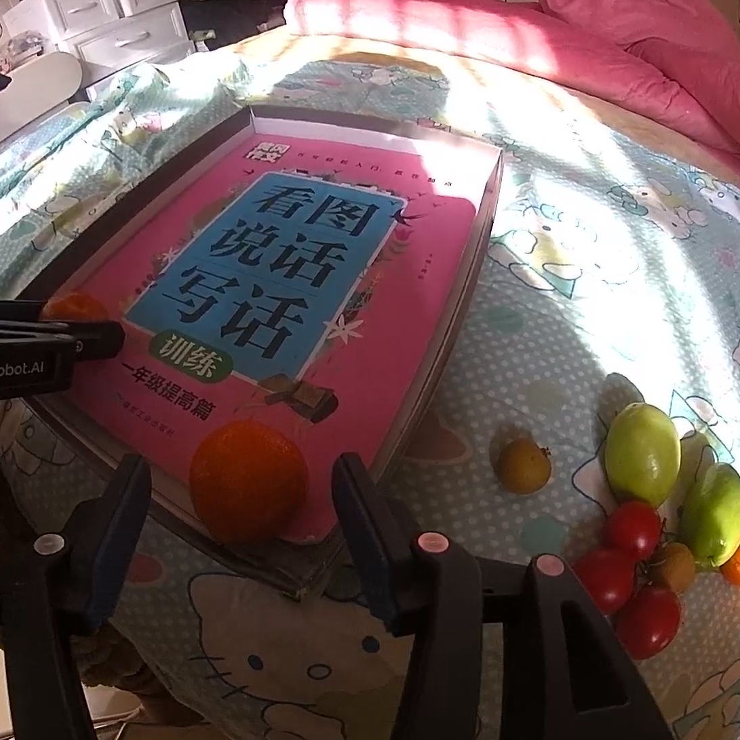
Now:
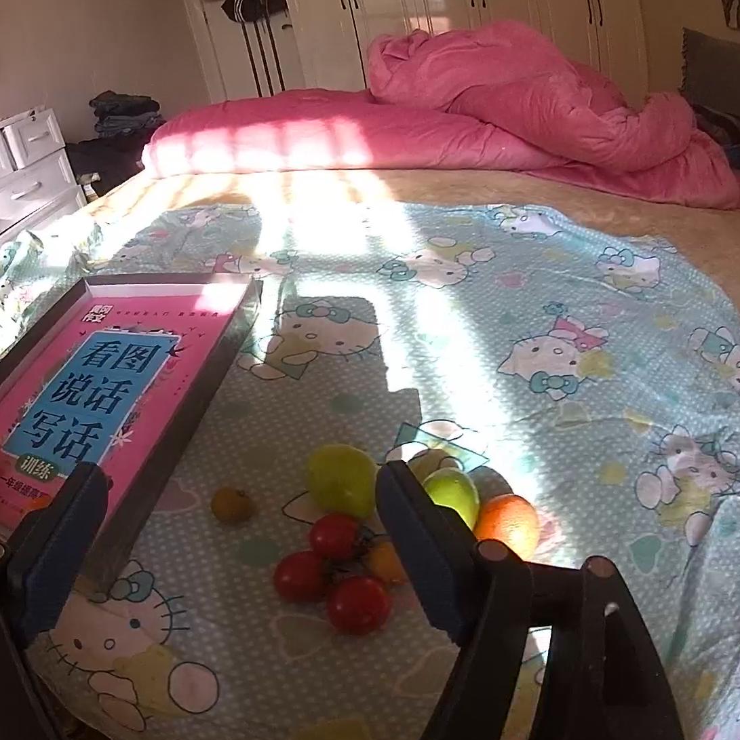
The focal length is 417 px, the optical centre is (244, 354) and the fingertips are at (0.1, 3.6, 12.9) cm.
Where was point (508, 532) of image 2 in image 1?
out of view
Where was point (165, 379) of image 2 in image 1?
[399, 253]
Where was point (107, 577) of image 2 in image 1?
[327, 560]
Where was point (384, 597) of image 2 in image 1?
[680, 616]
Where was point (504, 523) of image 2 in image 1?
out of view
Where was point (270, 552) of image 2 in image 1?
[557, 540]
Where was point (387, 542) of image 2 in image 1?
[683, 546]
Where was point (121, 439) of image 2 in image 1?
[344, 330]
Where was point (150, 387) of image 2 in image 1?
[377, 260]
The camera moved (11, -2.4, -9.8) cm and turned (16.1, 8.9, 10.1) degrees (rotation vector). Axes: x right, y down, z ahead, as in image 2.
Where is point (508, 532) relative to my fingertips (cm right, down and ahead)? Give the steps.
Same point in image 1: out of view, so can't triangulate
Depth by eye ≈ 16.0 cm
Right of the camera ≈ 12.9 cm
Down from the camera ≈ 8.7 cm
From the fingertips = (right, down, depth) - fingertips = (12.9, 8.7, 16.0) - (0.1, 3.6, 12.9) = (12.8, 5.1, 3.1) cm
Between the fingers? no
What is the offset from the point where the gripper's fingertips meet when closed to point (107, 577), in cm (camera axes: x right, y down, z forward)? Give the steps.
Same point in image 1: (327, 560)
Lens distortion: too large to triangulate
Depth by eye ≈ 21.2 cm
Right of the camera ≈ -8.1 cm
Down from the camera ≈ 13.2 cm
From the fingertips = (right, down, depth) - fingertips = (-8.1, 13.2, 21.2) - (0.1, 3.6, 12.9) = (-8.2, 9.6, 8.3) cm
Between the fingers? no
